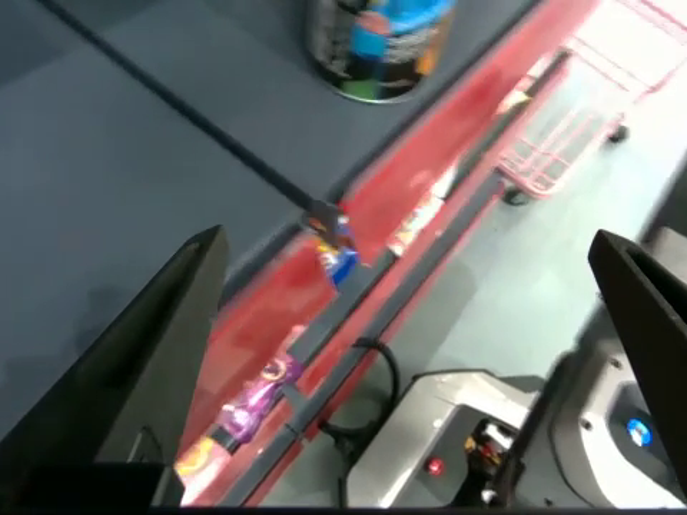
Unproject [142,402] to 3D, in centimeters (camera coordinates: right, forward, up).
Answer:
(-3.5, 8.4, -2.5)

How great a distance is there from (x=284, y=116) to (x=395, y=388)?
0.885m

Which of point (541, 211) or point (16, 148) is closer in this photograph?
point (16, 148)

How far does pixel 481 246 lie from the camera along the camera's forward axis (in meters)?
1.284

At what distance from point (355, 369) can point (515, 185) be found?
2.476 feet

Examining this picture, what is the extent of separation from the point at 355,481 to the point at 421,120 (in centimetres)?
75.2

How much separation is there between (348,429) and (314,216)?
82.6cm

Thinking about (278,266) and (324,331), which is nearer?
(278,266)

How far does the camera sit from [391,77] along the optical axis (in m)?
0.231

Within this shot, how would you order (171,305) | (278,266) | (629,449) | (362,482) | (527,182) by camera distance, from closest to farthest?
(171,305) → (278,266) → (629,449) → (362,482) → (527,182)

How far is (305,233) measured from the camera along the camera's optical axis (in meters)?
0.203

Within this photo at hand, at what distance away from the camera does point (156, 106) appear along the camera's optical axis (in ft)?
0.734

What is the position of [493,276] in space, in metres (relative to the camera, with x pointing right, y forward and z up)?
(0.405, 1.248, -0.054)

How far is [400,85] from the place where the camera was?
236mm

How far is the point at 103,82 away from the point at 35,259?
0.092m

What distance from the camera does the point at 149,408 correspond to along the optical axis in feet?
0.286

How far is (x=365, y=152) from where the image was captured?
0.223 m

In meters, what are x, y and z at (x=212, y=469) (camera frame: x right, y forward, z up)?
(-0.142, 0.523, -0.233)

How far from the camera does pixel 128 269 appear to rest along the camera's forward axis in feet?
0.609

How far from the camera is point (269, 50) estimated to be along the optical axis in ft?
0.813

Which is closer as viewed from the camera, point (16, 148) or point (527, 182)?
point (16, 148)

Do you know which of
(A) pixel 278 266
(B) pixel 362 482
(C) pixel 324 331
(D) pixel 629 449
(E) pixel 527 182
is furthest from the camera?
(E) pixel 527 182

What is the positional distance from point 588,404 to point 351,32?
30.2cm
